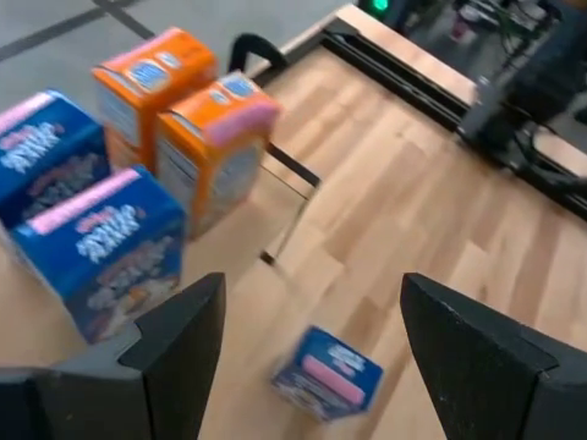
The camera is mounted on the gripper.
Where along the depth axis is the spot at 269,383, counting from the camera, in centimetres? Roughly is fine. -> Measured from the camera, the spot at 269,383 is 43 cm away.
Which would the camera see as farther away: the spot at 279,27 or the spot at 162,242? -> Between the spot at 279,27 and the spot at 162,242, the one lying at greater depth is the spot at 279,27.
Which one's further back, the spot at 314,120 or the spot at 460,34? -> Comparing the spot at 314,120 with the spot at 460,34, the object at greater depth is the spot at 460,34.
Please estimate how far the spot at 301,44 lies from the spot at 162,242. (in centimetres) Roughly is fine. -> The distance separating the spot at 301,44 and the spot at 162,242 is roughly 63 cm.
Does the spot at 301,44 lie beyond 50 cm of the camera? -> Yes.
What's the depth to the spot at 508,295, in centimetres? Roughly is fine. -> The spot at 508,295 lies at roughly 58 cm from the camera.
